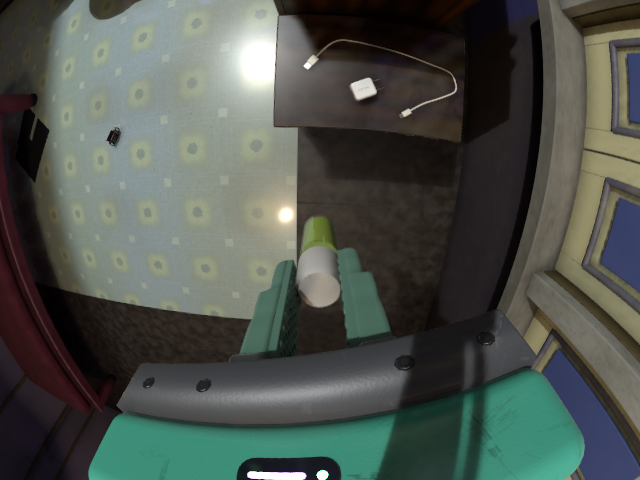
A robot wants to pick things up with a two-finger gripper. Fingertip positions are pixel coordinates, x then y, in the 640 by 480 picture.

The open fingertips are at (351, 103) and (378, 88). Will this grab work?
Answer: Yes

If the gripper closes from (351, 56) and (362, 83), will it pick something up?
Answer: No

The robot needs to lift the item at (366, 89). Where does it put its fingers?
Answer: [[346, 95], [377, 84]]

